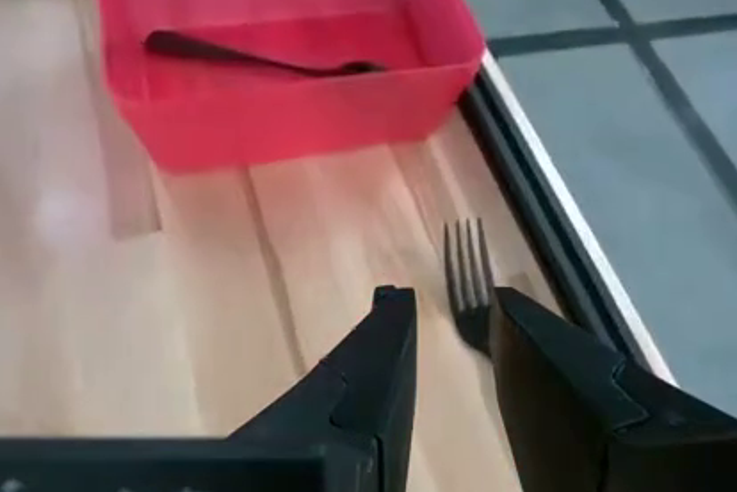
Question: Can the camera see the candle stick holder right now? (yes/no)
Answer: No.

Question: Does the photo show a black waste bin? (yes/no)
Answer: No.

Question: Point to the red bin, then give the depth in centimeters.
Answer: (280, 34), 37.1 cm

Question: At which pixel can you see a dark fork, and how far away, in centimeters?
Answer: (465, 280), 30.3 cm

